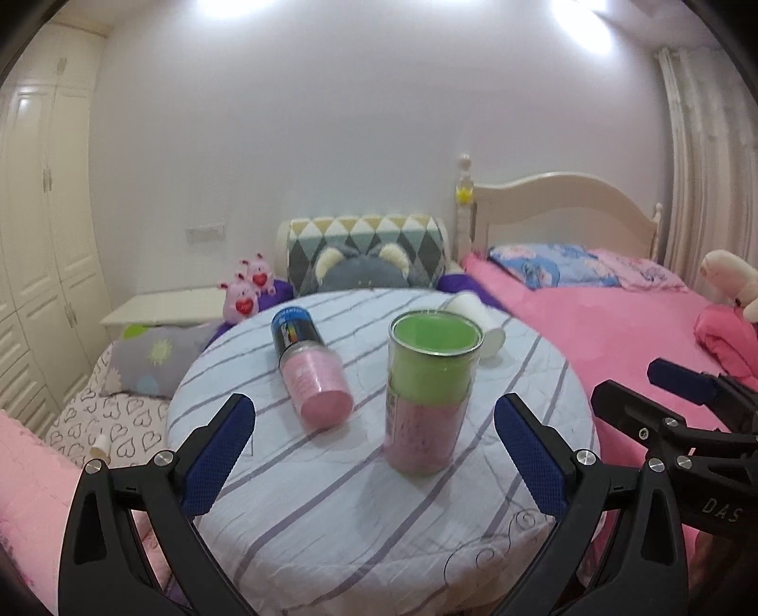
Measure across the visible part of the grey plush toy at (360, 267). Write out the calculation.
Actual size ≈ 37.5 cm
Edge pixels: (313, 270), (410, 264)
Size in the image = √((410 - 313)² + (270 - 264)²) = 97 px
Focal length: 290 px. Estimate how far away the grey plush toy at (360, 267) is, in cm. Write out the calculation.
Distance from the camera = focal length × actual size / size in the image = 290 × 37.5 / 97 = 112.1 cm
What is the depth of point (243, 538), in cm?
15.8
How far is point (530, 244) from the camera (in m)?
1.339
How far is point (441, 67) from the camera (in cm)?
100.4
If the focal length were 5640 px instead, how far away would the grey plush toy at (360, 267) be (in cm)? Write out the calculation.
Distance from the camera = focal length × actual size / size in the image = 5640 × 37.5 / 97 = 2180.4 cm
